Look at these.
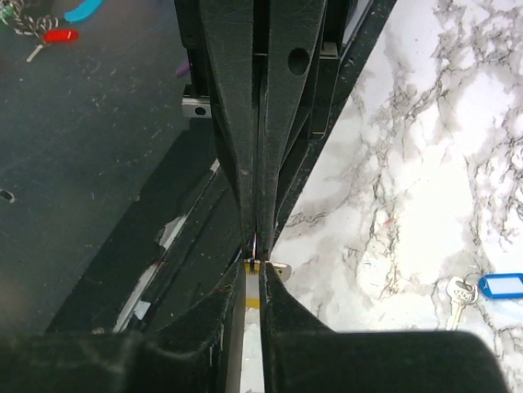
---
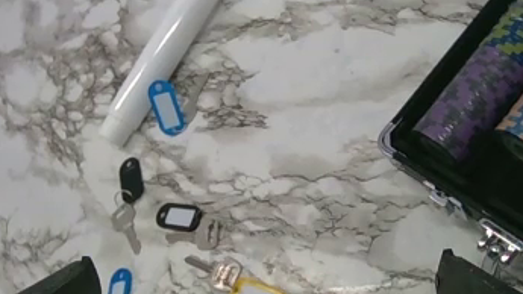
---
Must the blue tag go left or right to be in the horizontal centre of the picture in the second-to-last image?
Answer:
left
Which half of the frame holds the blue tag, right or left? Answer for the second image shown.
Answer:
left
